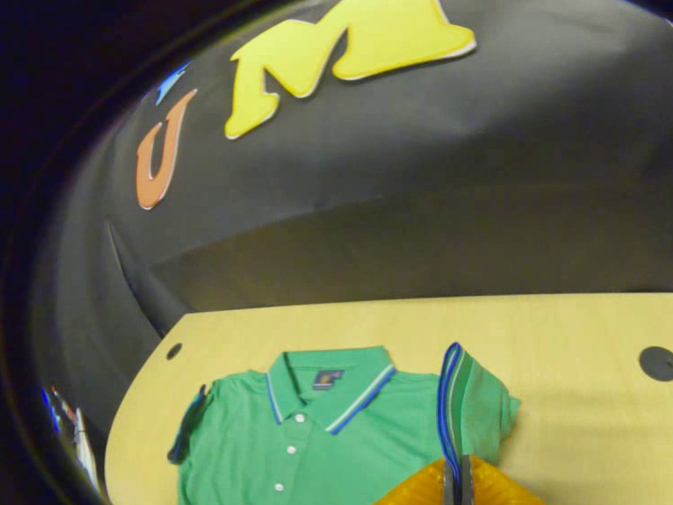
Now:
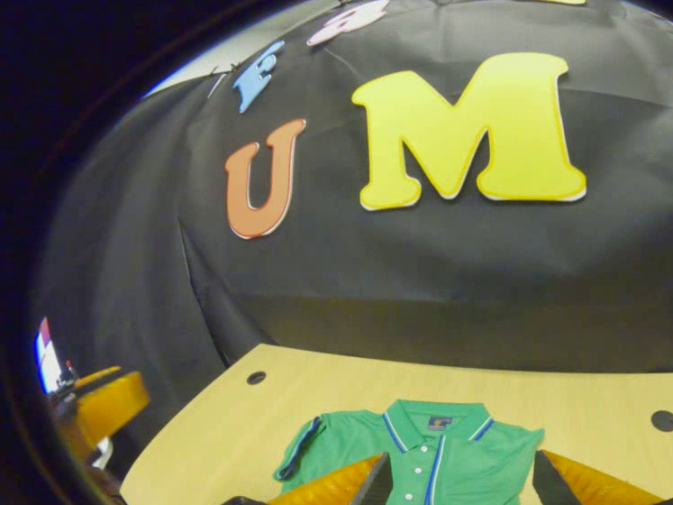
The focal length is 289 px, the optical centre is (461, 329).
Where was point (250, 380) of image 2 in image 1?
[169, 354]
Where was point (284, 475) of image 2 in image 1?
[174, 458]
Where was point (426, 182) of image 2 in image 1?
[282, 91]
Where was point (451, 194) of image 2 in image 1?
[307, 91]
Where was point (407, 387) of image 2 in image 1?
[305, 335]
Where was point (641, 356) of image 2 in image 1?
[612, 267]
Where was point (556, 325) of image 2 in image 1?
[471, 223]
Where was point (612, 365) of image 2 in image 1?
[572, 281]
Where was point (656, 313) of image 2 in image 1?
[624, 197]
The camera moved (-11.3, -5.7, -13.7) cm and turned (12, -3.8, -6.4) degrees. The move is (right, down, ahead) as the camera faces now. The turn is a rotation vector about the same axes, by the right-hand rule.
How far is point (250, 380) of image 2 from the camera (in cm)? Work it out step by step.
Match in image 1: (169, 354)
Lens distortion: too large to triangulate
Estimated depth ~ 53.8 cm
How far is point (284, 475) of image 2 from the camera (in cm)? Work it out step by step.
Match in image 1: (174, 458)
Lens distortion: too large to triangulate
Estimated depth ~ 30.9 cm
